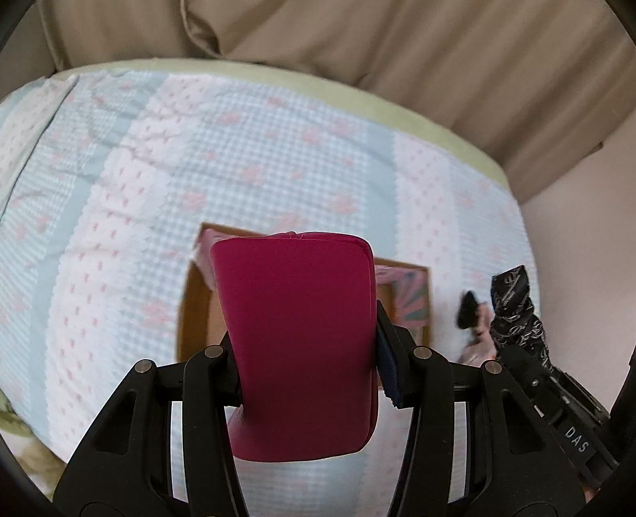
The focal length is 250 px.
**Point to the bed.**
(117, 205)

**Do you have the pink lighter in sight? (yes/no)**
No.

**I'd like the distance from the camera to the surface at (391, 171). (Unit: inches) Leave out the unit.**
18.4

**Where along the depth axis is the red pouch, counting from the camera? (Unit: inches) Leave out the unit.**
3.2

